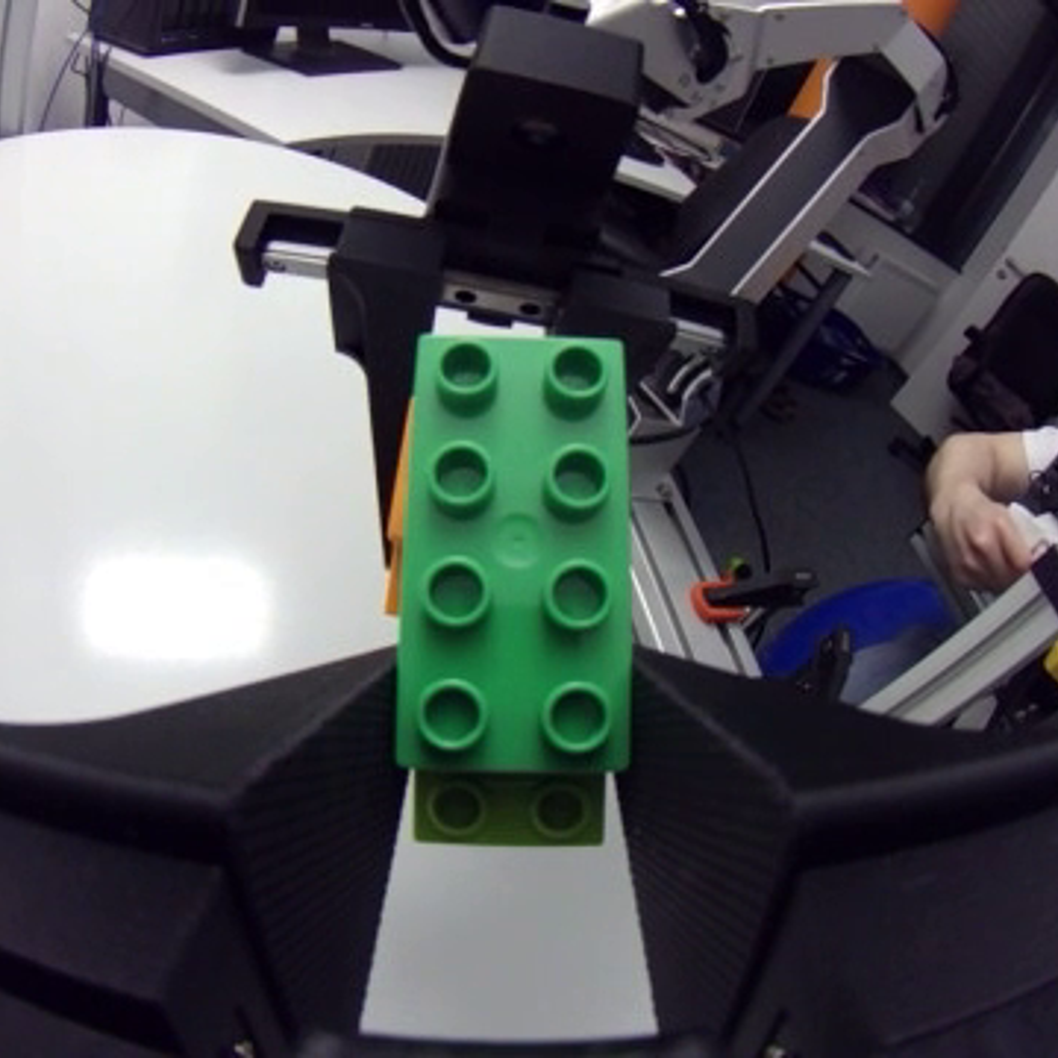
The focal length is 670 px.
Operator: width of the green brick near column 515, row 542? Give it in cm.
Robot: 3.1 centimetres
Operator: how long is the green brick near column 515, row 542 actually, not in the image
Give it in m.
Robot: 0.064 metres
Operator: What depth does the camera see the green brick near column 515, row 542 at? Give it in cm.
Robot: 9.3 centimetres
